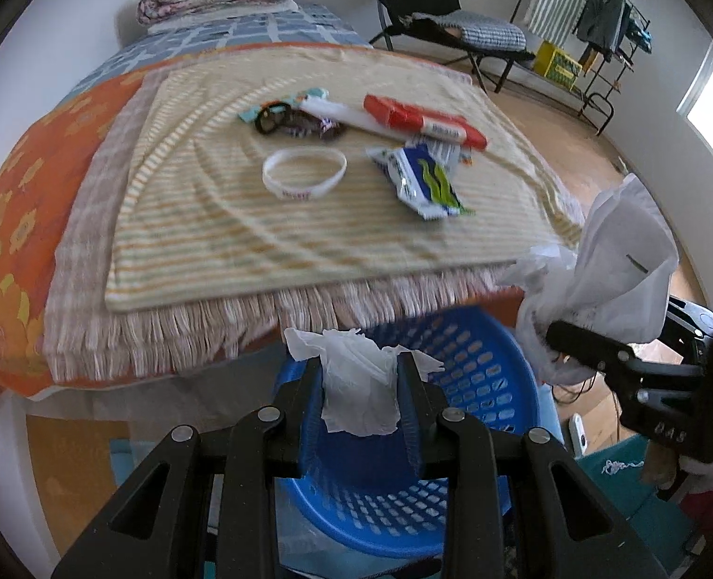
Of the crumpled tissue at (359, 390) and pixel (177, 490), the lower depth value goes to pixel (177, 490).
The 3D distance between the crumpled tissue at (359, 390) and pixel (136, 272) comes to 18 cm.
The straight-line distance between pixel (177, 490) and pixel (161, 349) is 14 cm.
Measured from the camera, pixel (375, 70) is 38 cm away.
